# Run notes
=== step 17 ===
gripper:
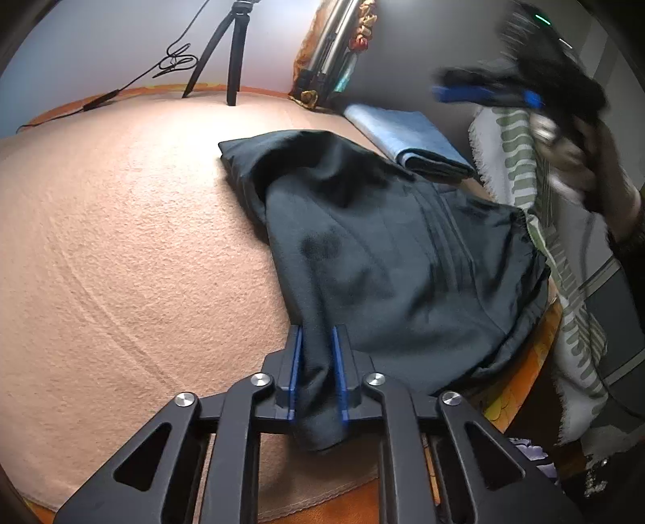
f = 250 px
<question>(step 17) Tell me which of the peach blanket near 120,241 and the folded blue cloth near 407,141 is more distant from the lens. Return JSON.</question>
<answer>{"result": "folded blue cloth"}</answer>
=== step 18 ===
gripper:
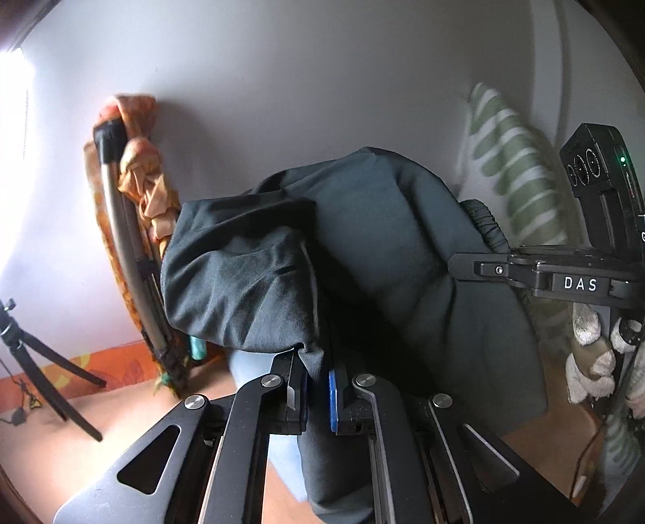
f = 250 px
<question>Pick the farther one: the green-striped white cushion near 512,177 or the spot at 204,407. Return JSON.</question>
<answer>{"result": "green-striped white cushion near 512,177"}</answer>
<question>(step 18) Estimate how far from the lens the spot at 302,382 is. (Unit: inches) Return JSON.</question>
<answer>{"result_in": 3.3}</answer>
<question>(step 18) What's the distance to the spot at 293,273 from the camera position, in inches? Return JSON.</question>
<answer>{"result_in": 4.4}</answer>
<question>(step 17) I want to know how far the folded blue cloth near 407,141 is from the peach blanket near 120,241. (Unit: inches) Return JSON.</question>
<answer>{"result_in": 17.0}</answer>
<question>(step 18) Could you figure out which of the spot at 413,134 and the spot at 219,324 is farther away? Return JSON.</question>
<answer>{"result": "spot at 413,134"}</answer>
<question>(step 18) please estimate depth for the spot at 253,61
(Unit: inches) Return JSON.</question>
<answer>{"result_in": 7.5}</answer>
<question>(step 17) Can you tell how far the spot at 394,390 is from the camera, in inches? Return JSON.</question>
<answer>{"result_in": 2.8}</answer>
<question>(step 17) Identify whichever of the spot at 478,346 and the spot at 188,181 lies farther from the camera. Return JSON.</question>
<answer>{"result": "spot at 188,181"}</answer>
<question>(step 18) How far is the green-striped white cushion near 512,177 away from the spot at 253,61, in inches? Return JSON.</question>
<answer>{"result_in": 18.8}</answer>
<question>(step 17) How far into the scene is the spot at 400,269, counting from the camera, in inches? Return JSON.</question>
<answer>{"result_in": 6.7}</answer>
